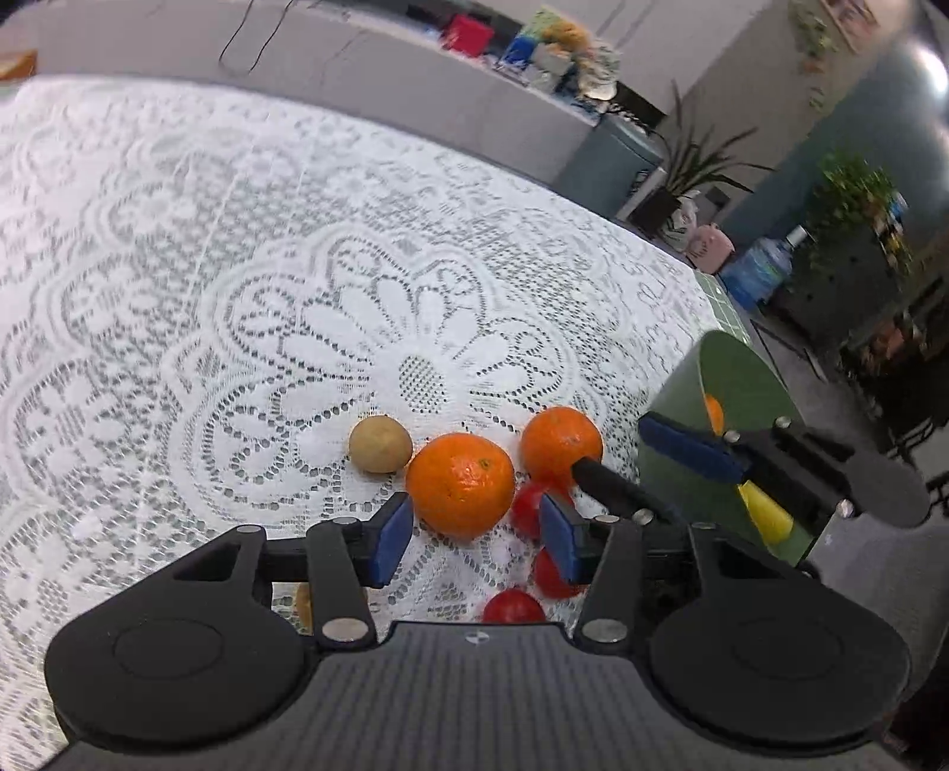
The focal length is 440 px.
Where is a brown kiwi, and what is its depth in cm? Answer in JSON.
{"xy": [380, 444], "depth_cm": 17.9}
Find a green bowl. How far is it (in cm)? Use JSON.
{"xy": [682, 410], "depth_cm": 22.6}
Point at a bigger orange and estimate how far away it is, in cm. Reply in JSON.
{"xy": [460, 484], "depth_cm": 17.2}
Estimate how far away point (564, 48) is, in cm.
120.5
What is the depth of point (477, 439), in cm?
18.9
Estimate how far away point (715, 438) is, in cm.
17.0
